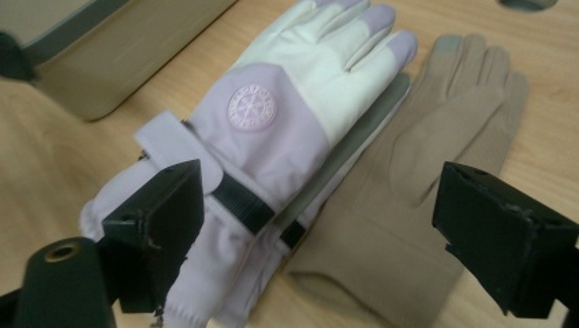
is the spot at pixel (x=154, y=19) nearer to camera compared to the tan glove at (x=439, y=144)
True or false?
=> False
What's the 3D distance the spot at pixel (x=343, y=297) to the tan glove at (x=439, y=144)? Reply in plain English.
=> They're about 11.7 centimeters apart.
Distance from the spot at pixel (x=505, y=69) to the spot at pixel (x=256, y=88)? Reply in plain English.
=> About 20.0 centimeters.
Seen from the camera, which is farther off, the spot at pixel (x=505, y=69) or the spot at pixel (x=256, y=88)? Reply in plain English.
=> That would be the spot at pixel (x=505, y=69).
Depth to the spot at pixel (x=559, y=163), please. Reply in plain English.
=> 19.4 centimeters from the camera.
